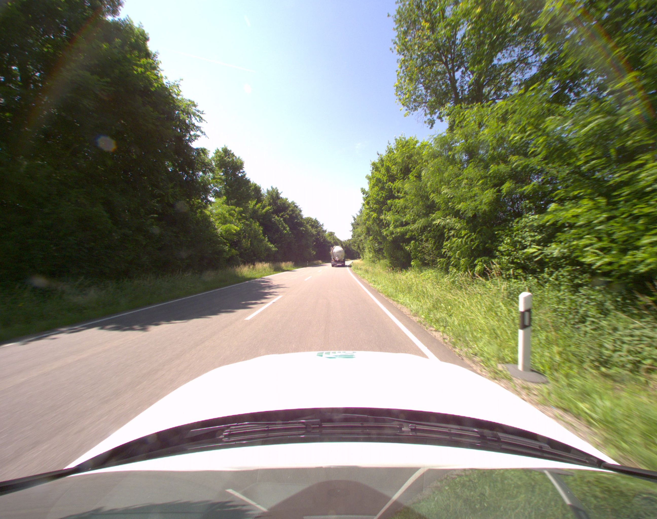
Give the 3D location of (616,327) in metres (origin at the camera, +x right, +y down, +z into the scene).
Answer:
(5.12, 1.24, 4.44)

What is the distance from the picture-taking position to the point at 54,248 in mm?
9334

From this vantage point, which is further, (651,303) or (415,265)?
(415,265)

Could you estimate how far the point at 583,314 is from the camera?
5.24m

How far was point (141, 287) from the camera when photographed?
1040cm

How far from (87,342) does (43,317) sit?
137 inches

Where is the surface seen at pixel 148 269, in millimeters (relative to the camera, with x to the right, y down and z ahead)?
(-10850, 670, 14440)

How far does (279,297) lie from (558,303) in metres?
8.71

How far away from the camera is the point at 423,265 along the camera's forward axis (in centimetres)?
1637

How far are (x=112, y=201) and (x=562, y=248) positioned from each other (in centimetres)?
1828

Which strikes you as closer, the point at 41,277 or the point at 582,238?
the point at 582,238

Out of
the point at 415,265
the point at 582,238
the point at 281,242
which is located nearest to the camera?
the point at 582,238

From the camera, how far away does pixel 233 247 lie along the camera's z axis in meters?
27.2

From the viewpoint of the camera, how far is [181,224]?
57.3 feet

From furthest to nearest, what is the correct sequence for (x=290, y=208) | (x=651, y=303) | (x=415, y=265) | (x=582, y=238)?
(x=290, y=208), (x=415, y=265), (x=582, y=238), (x=651, y=303)

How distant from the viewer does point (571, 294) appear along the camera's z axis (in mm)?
5873

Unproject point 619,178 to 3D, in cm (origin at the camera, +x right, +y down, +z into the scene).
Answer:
(532, -147, 457)

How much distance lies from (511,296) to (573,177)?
12.3 feet

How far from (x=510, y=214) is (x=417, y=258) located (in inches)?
336

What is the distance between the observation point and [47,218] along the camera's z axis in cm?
890

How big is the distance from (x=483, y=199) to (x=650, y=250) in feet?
15.1

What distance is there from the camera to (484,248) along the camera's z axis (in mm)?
9919

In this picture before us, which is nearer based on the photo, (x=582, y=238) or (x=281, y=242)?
(x=582, y=238)
